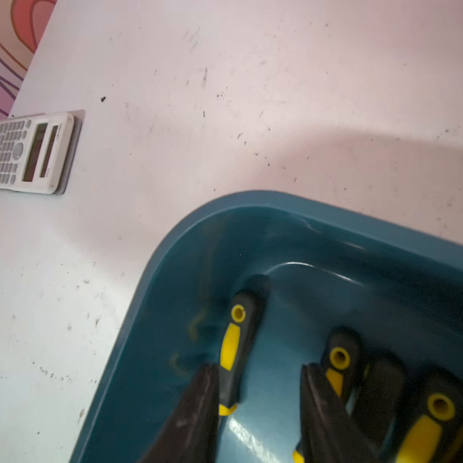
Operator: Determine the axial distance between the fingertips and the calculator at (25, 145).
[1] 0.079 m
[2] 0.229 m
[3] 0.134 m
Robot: 2
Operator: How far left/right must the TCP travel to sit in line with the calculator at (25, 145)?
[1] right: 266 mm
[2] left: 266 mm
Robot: 2
